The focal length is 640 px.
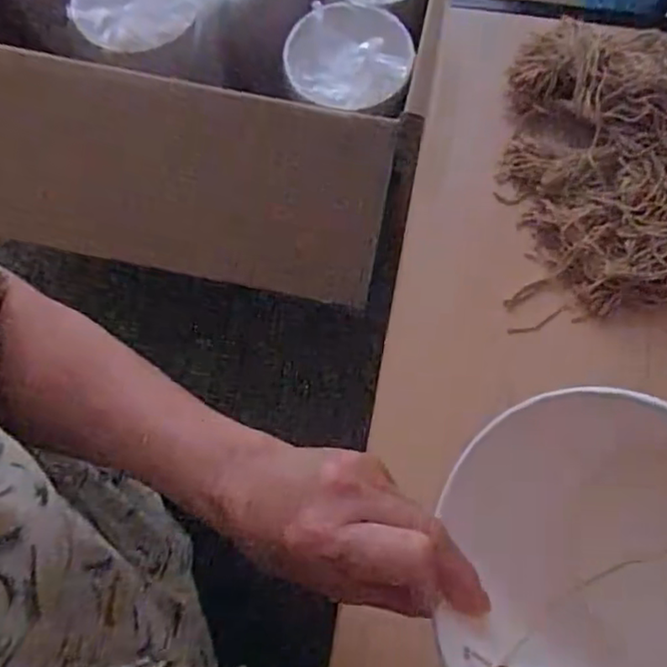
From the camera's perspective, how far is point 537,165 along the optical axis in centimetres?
49.0

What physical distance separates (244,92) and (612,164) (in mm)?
471

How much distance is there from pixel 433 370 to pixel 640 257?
0.575ft

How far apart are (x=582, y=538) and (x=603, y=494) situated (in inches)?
1.21

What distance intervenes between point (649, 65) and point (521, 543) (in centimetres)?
37.7

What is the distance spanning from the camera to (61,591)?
298 millimetres

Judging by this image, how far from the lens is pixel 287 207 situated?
0.806m

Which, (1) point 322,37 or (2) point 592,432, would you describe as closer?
(2) point 592,432

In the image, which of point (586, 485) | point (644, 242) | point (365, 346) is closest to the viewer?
point (586, 485)

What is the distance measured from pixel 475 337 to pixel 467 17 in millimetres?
308

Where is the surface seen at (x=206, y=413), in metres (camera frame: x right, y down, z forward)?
(-0.071, 0.045, 0.386)

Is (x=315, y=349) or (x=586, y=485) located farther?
(x=315, y=349)

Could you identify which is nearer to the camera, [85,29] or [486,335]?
[486,335]

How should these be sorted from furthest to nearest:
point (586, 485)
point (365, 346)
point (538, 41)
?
point (365, 346), point (538, 41), point (586, 485)

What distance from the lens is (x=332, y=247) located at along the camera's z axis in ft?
2.624

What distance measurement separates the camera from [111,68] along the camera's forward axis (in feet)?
2.688

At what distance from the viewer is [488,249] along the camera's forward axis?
0.489 meters

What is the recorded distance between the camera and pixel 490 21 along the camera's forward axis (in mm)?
546

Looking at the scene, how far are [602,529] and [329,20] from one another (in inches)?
26.93

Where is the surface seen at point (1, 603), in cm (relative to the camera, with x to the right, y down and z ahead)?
(-12.2, 10.0, 26.6)

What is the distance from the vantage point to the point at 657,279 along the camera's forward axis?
439 mm

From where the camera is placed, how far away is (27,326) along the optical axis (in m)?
0.395

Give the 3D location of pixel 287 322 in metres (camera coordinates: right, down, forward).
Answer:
(-0.053, -0.017, 0.818)
